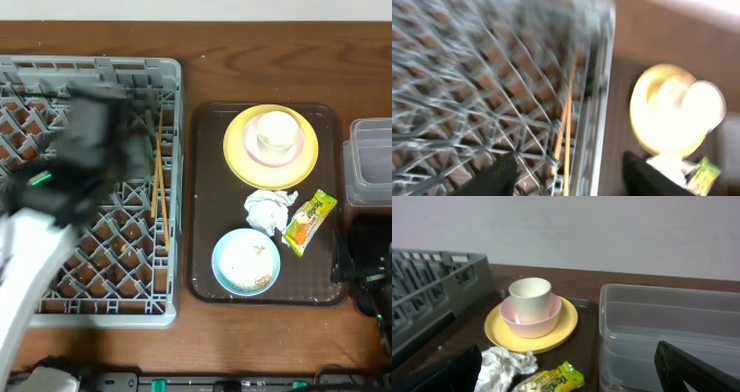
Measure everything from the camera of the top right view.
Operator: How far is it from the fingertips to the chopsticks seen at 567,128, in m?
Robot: 0.22 m.
